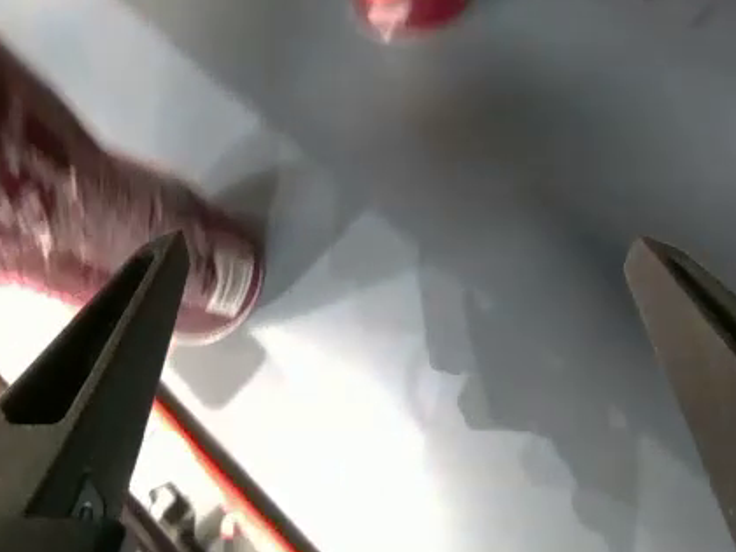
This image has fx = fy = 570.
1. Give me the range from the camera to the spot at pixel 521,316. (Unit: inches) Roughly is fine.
10 inches.
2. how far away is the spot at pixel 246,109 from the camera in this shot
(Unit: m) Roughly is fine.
0.31 metres.
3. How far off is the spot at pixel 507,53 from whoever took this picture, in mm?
289 millimetres.
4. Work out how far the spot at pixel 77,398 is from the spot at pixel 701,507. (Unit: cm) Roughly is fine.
25 centimetres.
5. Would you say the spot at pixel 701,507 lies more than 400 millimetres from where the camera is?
No.
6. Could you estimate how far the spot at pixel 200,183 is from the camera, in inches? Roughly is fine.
12 inches.
